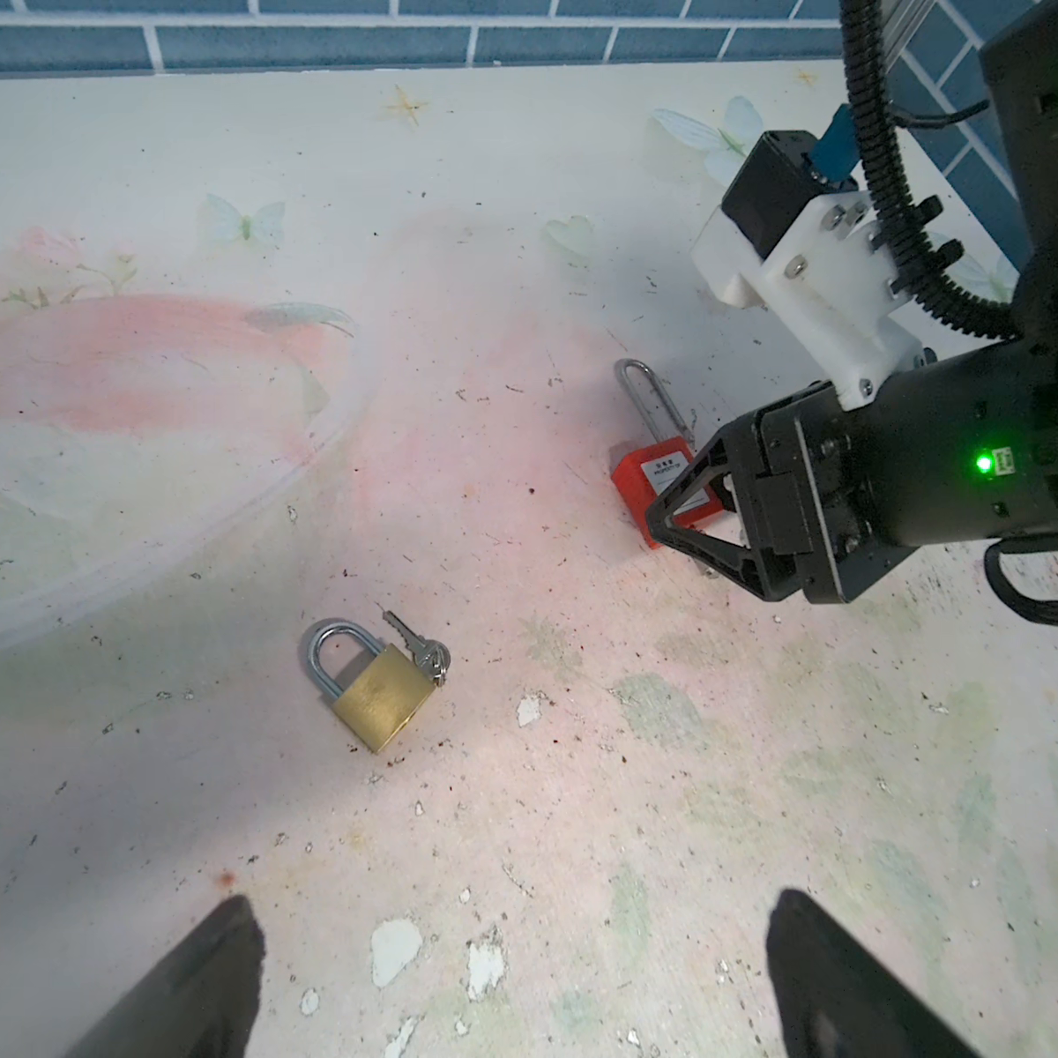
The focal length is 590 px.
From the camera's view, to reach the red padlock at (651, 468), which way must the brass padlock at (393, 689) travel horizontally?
right
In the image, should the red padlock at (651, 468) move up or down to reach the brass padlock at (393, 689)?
down
